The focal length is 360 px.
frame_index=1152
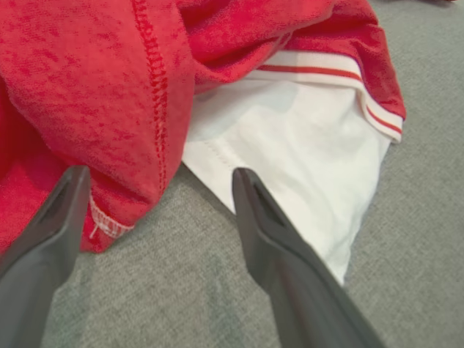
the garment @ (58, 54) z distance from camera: 0.096 metres
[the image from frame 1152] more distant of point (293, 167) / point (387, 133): Point (387, 133)
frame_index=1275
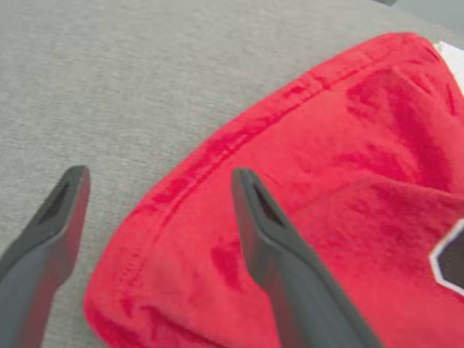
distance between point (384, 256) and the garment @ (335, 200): 0.034 metres
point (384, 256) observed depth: 0.195 metres
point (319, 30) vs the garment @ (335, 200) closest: The garment @ (335, 200)
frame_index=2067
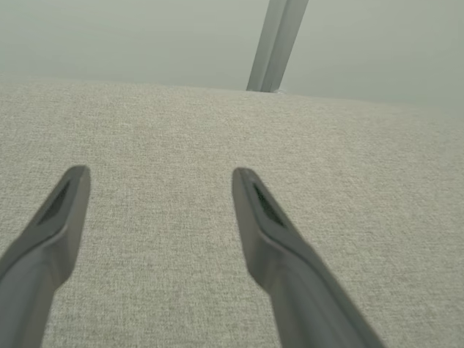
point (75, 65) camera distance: 0.647 metres
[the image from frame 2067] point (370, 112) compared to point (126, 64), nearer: Point (370, 112)
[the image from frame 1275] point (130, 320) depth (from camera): 0.144 metres
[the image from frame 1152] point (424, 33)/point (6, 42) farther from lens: Point (424, 33)
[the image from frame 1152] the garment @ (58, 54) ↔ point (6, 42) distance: 0.015 metres
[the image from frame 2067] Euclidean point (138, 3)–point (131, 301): 0.574 metres
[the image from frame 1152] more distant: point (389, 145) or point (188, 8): Point (389, 145)
